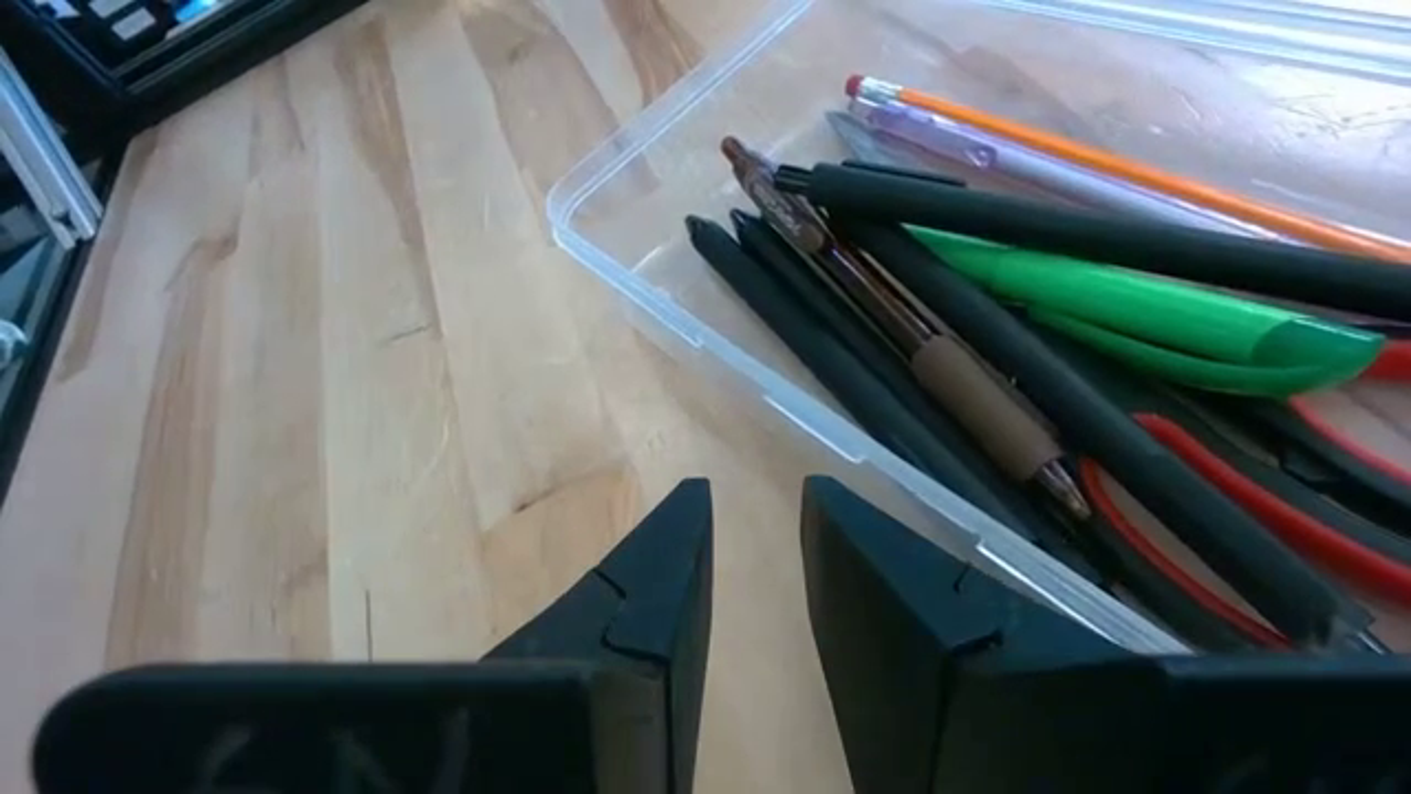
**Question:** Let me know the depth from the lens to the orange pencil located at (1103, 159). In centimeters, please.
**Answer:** Approximately 17.2 cm.

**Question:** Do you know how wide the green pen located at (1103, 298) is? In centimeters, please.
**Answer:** Approximately 1.7 cm.

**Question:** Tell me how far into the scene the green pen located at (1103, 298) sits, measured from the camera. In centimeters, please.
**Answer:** Approximately 13.6 cm.

